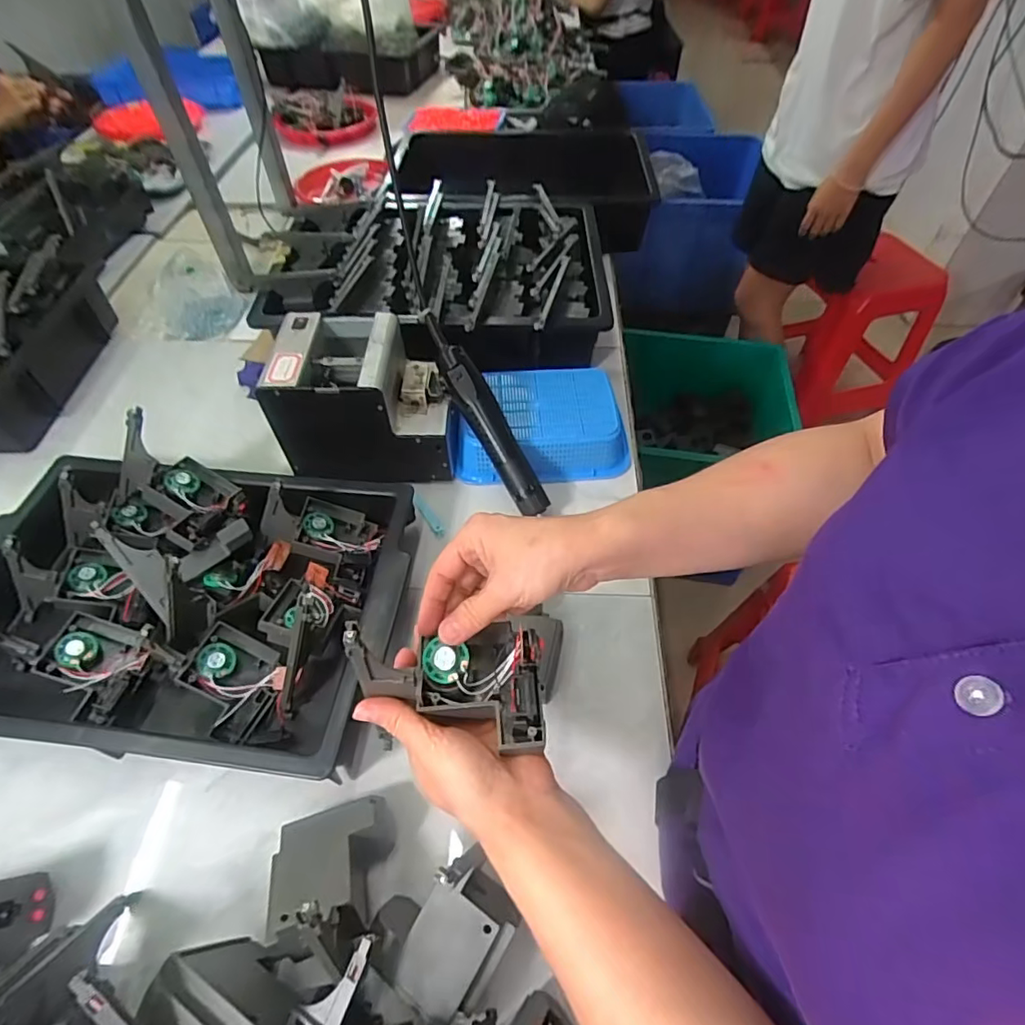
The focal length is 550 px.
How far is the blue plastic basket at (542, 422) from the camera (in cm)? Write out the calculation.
Edges: (452, 449), (628, 442)
True span ≈ 20.9 cm
Apparent span = √((628 − 452)² + (449 − 442)²) = 176 px
Depth = focal length × true span / apparent span = 550 × 20.9 / 176 = 65.3 cm
